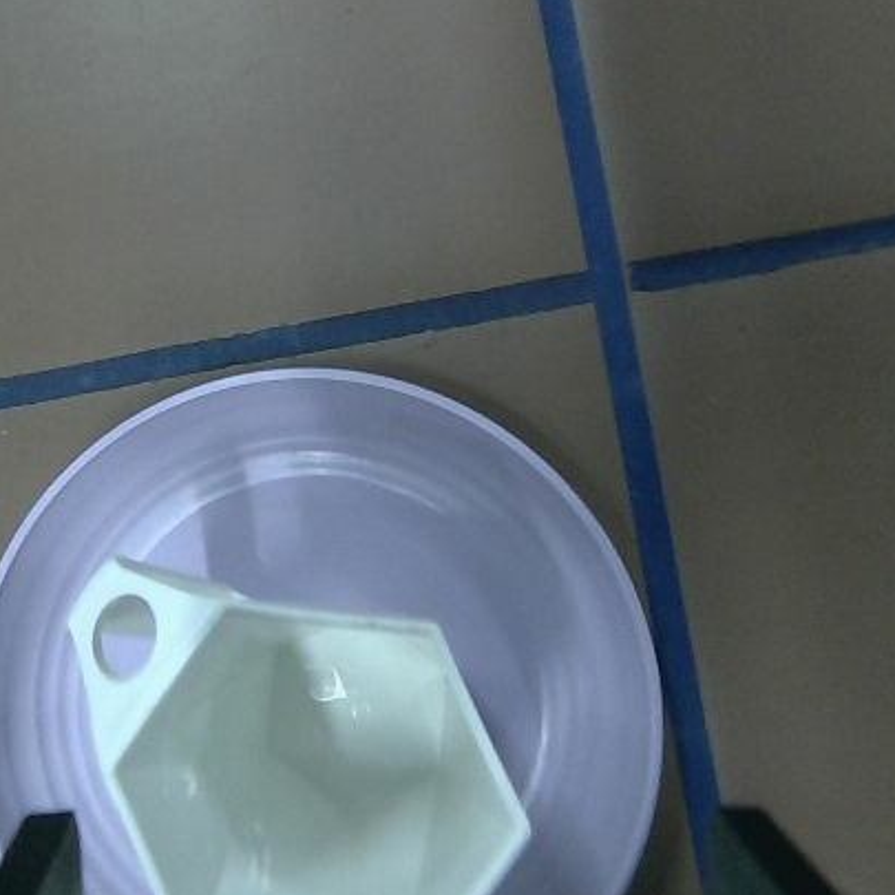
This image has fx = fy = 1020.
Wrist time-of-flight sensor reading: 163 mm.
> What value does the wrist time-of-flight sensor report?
The wrist time-of-flight sensor reports 163 mm.
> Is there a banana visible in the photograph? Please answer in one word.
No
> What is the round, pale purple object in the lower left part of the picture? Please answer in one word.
Plate
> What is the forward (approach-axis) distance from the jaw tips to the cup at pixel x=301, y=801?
Depth-wise, along the approach, the cup at pixel x=301, y=801 lies in front of the fingers by 13.9 centimetres.
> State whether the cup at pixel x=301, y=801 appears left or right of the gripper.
To bring the tool in line with the cup at pixel x=301, y=801, nudge it left.
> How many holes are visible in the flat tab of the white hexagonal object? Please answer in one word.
One
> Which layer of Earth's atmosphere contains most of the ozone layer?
The stratosphere
